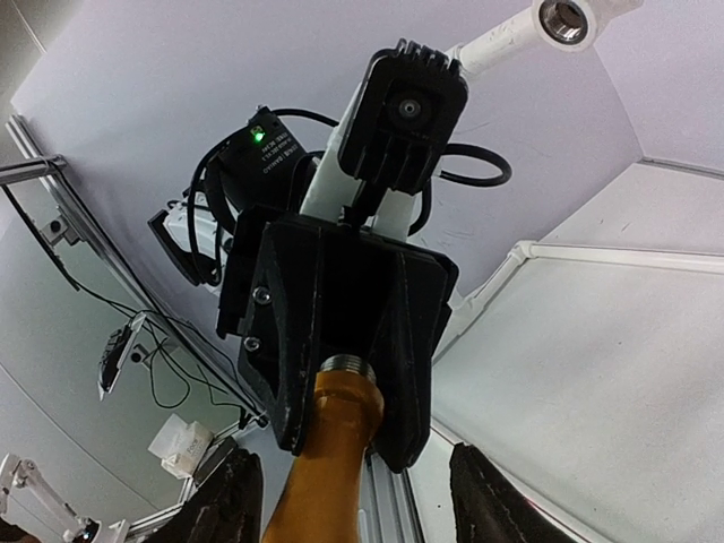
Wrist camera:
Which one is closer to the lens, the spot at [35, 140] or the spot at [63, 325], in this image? Of the spot at [63, 325] and the spot at [35, 140], the one nearer the lens is the spot at [35, 140].
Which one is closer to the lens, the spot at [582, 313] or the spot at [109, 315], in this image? Of the spot at [109, 315] and the spot at [582, 313], the one nearer the lens is the spot at [582, 313].
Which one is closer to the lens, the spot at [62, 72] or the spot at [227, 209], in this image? Of the spot at [227, 209] and the spot at [62, 72], the one nearer the lens is the spot at [227, 209].
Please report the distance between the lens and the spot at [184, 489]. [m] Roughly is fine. The distance from the camera to the spot at [184, 489] is 0.76 m.
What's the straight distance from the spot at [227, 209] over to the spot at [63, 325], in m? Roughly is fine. A string stretched from the spot at [227, 209] to the spot at [63, 325] would measure 1.16 m.
